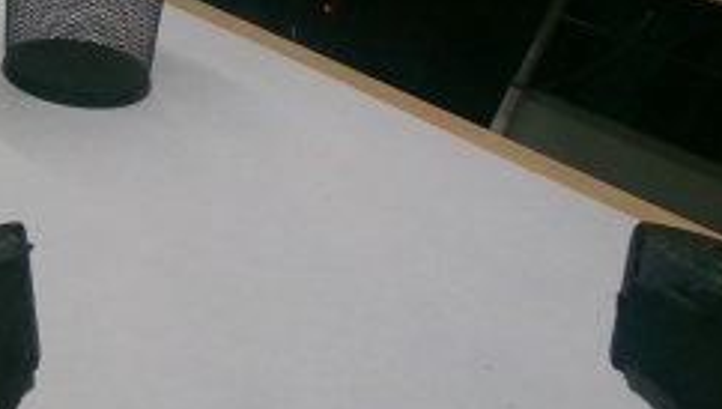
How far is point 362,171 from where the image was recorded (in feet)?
1.211

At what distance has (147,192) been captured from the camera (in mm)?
282

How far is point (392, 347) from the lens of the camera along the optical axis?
9.79 inches

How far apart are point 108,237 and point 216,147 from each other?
10.3cm

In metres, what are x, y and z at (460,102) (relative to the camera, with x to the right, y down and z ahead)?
(0.259, -0.270, 1.782)

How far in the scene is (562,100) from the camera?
1.748 meters

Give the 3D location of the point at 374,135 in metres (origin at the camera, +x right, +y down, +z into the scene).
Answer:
(0.007, -0.043, 0.416)

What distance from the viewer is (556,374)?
26.9 centimetres

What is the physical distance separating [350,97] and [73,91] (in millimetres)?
198

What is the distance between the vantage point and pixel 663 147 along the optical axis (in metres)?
1.660

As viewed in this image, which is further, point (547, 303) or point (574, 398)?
point (547, 303)

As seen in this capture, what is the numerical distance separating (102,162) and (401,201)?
0.155 metres

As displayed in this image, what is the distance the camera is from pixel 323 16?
2.150 m

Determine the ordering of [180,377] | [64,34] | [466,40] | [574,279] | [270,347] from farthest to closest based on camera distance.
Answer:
1. [466,40]
2. [574,279]
3. [64,34]
4. [270,347]
5. [180,377]

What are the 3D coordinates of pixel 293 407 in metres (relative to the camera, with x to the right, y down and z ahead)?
(-0.022, 0.065, 0.208)

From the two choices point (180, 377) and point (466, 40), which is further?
point (466, 40)

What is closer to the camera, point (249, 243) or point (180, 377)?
point (180, 377)

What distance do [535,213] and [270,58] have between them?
22.3cm

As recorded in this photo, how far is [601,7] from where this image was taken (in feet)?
5.502

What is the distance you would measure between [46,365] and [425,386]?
129mm

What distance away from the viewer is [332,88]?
0.466m

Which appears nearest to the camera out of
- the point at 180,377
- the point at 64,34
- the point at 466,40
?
the point at 180,377

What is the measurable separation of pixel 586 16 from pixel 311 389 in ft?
5.431
